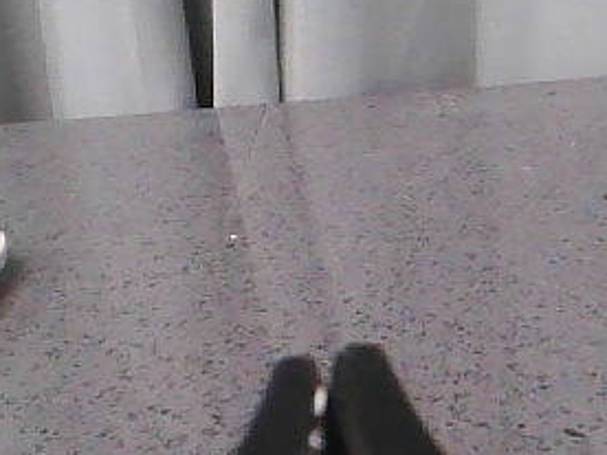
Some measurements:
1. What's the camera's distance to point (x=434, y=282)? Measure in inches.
roughly 15.9 in
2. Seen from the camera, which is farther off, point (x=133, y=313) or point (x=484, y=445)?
point (x=133, y=313)
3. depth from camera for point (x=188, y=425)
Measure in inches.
roughly 13.1 in
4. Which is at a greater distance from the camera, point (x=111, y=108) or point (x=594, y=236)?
point (x=111, y=108)
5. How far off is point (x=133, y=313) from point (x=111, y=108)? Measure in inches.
roughly 11.1 in
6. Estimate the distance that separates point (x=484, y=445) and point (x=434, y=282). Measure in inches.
roughly 4.2 in
